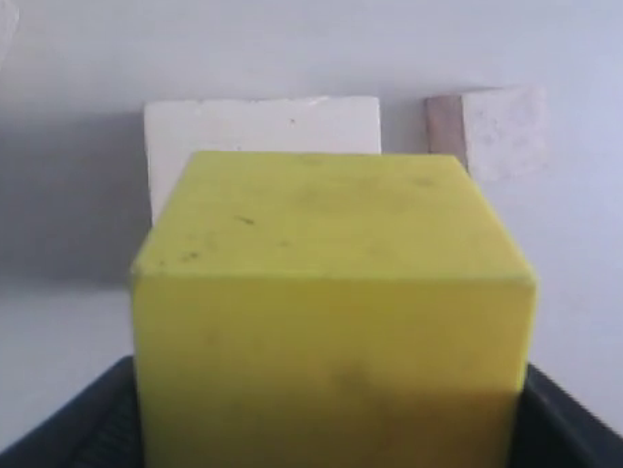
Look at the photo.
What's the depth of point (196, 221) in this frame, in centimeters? 11.0 centimeters
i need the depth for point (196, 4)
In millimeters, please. 288 millimeters
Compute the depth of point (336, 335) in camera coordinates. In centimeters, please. 9.8 centimeters
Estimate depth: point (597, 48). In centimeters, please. 33.6 centimeters
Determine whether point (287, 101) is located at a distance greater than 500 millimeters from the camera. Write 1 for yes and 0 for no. 0
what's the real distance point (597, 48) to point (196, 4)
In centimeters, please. 19.9 centimeters
